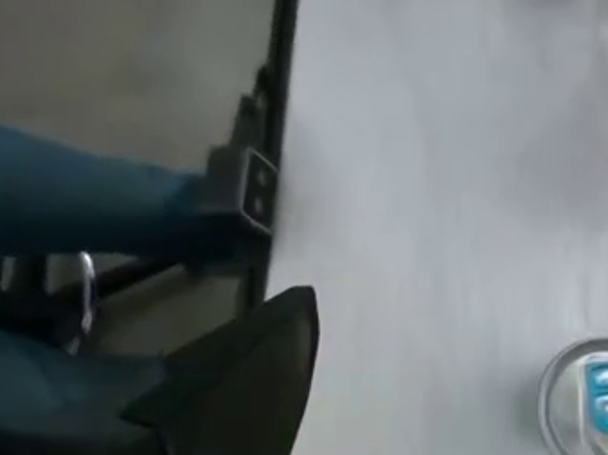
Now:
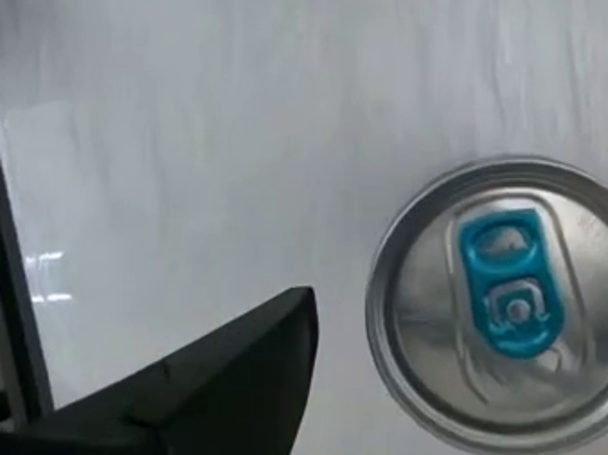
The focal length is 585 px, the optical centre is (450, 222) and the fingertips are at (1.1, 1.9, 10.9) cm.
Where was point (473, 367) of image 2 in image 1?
[584, 435]
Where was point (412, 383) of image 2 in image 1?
[552, 438]
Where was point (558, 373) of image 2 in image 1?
out of view
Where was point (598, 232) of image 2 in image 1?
out of view
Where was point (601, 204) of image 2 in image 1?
out of view
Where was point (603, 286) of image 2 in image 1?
out of view
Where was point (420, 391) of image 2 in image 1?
[555, 442]
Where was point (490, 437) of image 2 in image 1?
out of view
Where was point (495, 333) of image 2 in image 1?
[598, 419]
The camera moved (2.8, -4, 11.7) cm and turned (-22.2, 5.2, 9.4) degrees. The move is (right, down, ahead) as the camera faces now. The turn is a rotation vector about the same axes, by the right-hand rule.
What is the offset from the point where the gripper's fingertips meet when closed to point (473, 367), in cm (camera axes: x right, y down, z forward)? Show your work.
In image 1: (584, 435)
Lens distortion: small
With the camera's turn undone = (584, 435) rotated by (22.2, -5.2, -9.4) degrees = (536, 180)
Disparity in y = 180 - 367 = -187 px
Pixels from centre = 180 - 222 = -42 px
Depth = (focal length × move down - pixels from centre × move ahead) / disparity = (585 × (-4) - (-42) × 11.7) / (-187) = (-2340 - (-491.4)) / (-187) = -1848.6 / (-187) = 9.9 cm
Right of the camera = (x - centre x) × depth / focal length = (473 - 450) × 9.9 / 585 = 0.4 cm
Down from the camera = (y - centre y) × depth / focal length = (367 - 222) × 9.9 / 585 = 2.5 cm
From the fingertips = (right, down, depth) - fingertips = (0.4, 2.5, 9.9) - (1.1, 1.9, 10.9) = (-0.7, 0.6, -1.0) cm
If I closed now, would that point be between the fingertips? yes
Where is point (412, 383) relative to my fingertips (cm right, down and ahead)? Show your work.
In image 1: (552, 438)
Lens distortion: small
With the camera's turn undone = (552, 438) rotated by (22.2, -5.2, -9.4) degrees = (507, 188)
Disparity in y = 188 - 383 = -195 px
Pixels from centre = 188 - 222 = -34 px
Depth = (focal length × move down - pixels from centre × move ahead) / disparity = (585 × (-4) - (-34) × 11.7) / (-195) = (-2340 - (-397.8)) / (-195) = -1942.2 / (-195) = 10.0 cm
Right of the camera = (x - centre x) × depth / focal length = (412 - 450) × 10.0 / 585 = -0.6 cm
Down from the camera = (y - centre y) × depth / focal length = (383 - 222) × 10.0 / 585 = 2.8 cm
From the fingertips = (right, down, depth) - fingertips = (-0.6, 2.8, 10.0) - (1.1, 1.9, 10.9) = (-1.7, 0.9, -0.9) cm
If I closed now, would that point be between the fingertips? yes
